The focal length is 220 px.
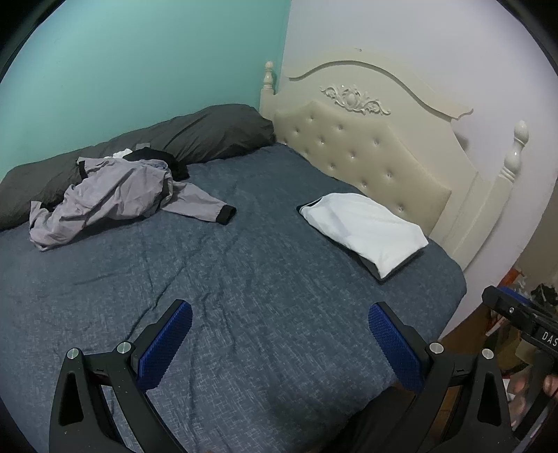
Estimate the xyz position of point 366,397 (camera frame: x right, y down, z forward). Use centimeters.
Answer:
(16.7, 30.8, 30.7)

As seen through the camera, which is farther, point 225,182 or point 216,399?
point 225,182

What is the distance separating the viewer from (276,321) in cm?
44.3

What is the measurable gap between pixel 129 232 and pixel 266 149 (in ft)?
2.825

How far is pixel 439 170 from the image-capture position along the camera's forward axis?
0.577 metres

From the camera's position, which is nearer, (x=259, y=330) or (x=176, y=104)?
(x=259, y=330)

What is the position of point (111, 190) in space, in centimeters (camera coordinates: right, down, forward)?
(-57.2, -16.3, 55.3)

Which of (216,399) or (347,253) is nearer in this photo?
(216,399)

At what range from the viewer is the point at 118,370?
51 mm

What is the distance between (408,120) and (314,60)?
586 millimetres

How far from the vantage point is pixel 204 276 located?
1.699 ft

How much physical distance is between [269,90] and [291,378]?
4.904 feet

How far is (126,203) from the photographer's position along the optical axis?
0.590 meters

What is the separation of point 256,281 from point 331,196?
1.390ft

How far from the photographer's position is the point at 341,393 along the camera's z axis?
0.314 m

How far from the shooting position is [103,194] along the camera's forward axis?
534mm

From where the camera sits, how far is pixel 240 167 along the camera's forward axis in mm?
1014
